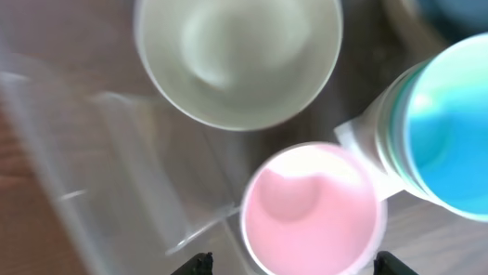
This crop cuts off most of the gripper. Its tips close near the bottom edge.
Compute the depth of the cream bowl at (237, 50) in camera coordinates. 8.8 inches
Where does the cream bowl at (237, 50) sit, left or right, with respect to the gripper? left
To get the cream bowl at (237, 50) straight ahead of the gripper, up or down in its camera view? up
